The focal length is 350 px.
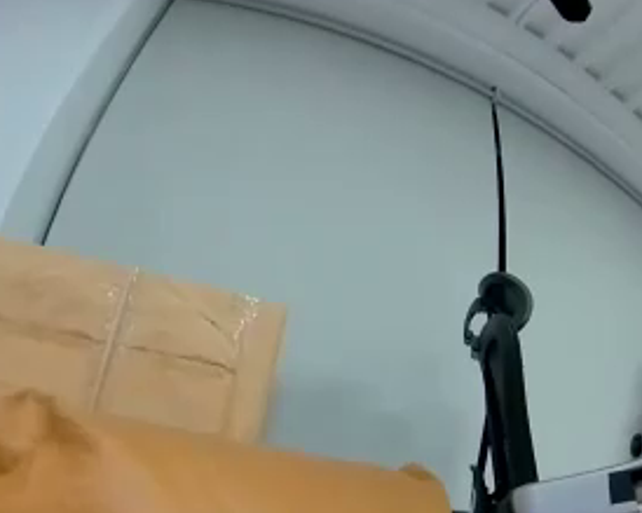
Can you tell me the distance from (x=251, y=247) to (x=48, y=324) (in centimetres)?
67.7

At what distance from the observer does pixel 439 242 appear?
143.9 centimetres

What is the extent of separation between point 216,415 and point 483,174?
5.182ft

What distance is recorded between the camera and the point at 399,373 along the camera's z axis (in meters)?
1.177

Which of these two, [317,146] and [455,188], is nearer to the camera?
[317,146]

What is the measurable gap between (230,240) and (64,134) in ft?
2.251

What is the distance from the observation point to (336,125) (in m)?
1.513

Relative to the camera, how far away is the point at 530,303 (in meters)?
0.724

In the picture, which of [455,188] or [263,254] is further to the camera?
[455,188]

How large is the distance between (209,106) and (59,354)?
1097mm

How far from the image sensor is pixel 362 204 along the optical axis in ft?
4.563

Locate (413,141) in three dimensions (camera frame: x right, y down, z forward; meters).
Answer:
(0.409, -0.513, 1.611)

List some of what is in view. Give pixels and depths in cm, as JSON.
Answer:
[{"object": "orange fabric", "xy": [200, 476], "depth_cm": 14.9}]

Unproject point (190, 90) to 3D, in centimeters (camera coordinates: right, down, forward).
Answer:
(-50.1, -70.1, 139.1)

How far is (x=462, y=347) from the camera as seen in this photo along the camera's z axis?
1295mm

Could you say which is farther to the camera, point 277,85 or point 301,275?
point 277,85

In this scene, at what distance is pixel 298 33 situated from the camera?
1707mm

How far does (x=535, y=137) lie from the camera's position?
1.965m
